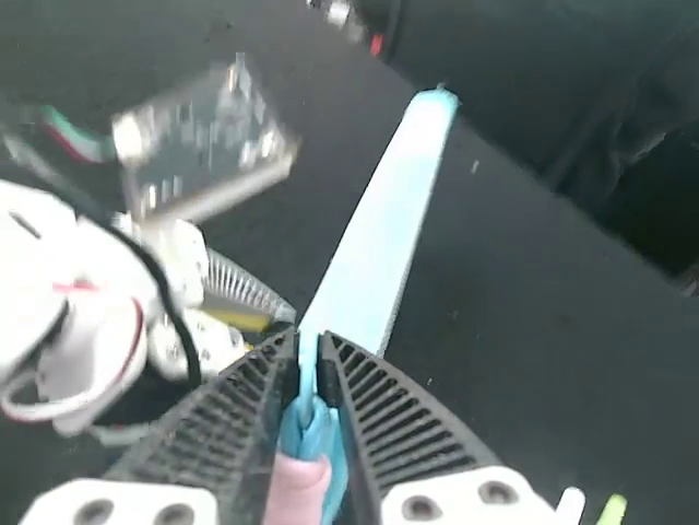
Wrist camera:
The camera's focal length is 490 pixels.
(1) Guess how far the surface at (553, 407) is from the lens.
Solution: It's 31.0 cm away.
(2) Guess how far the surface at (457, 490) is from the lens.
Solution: It's 7.1 cm away.
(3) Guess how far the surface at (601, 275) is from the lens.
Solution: It's 39.6 cm away.
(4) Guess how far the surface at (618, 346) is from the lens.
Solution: It's 35.4 cm away.
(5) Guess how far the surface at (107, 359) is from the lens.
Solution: It's 14.3 cm away.
